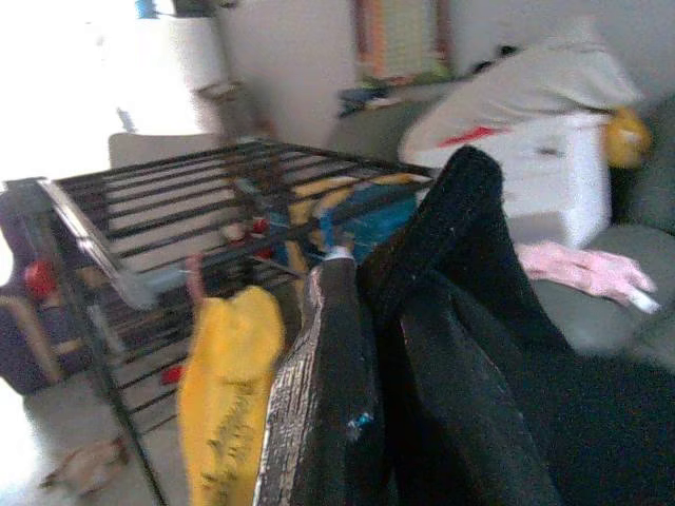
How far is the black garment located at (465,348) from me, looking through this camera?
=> 64 millimeters or so.
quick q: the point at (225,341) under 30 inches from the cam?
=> Yes
